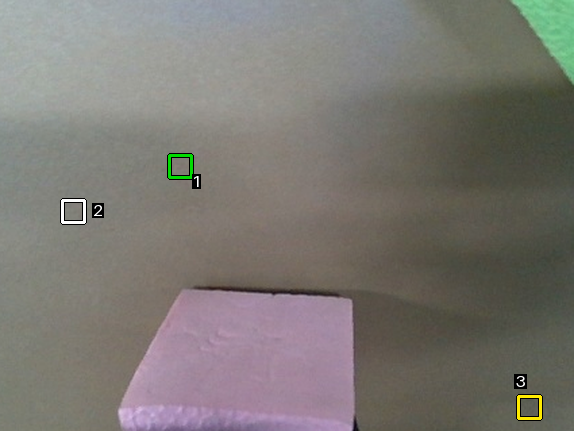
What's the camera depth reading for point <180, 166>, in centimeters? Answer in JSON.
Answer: {"answer_cm": 17.0}
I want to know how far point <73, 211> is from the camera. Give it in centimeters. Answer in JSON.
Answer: {"answer_cm": 17.4}
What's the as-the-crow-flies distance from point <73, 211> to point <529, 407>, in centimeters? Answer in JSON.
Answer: {"answer_cm": 18.5}
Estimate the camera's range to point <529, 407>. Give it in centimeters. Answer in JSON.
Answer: {"answer_cm": 20.0}
